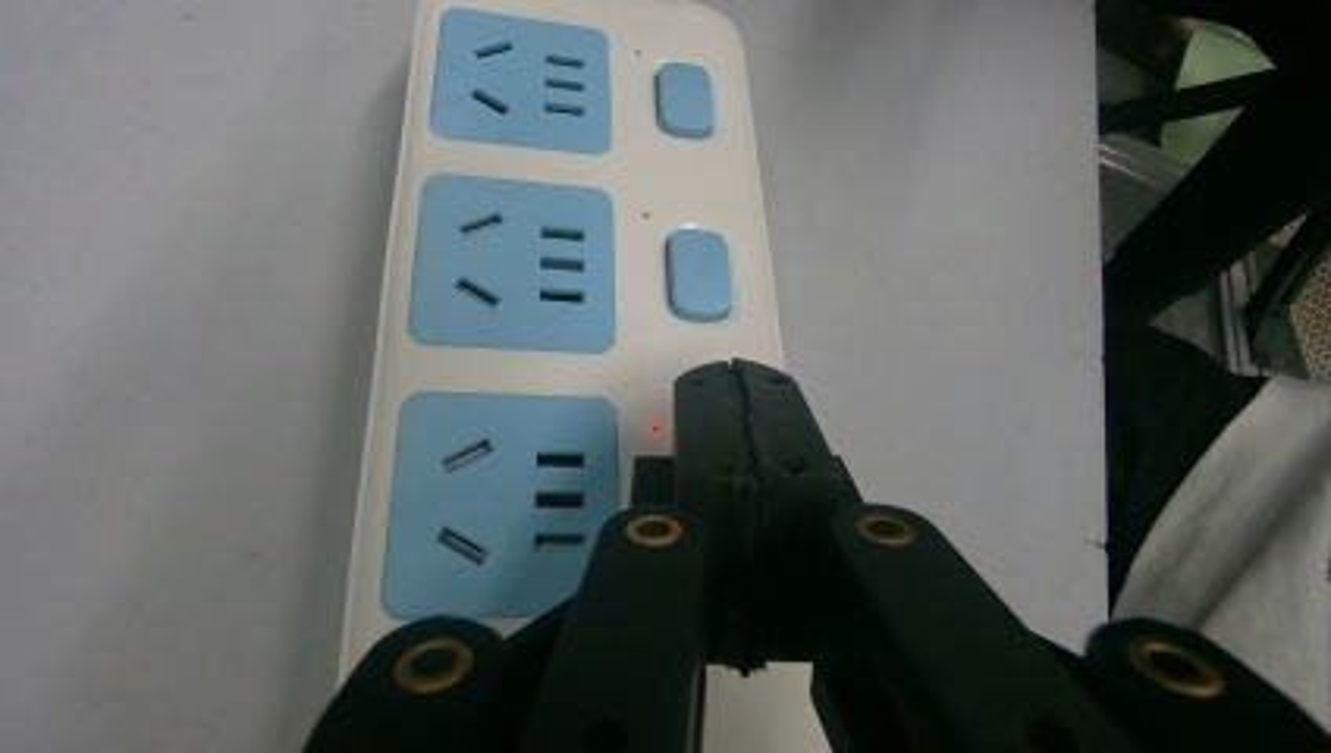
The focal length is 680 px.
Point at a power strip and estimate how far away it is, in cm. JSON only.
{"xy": [579, 268], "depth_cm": 12.4}
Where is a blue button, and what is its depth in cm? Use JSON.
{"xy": [701, 287], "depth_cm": 12.5}
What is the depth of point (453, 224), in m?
0.12
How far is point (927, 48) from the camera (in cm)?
21.3
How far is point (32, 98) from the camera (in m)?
0.14
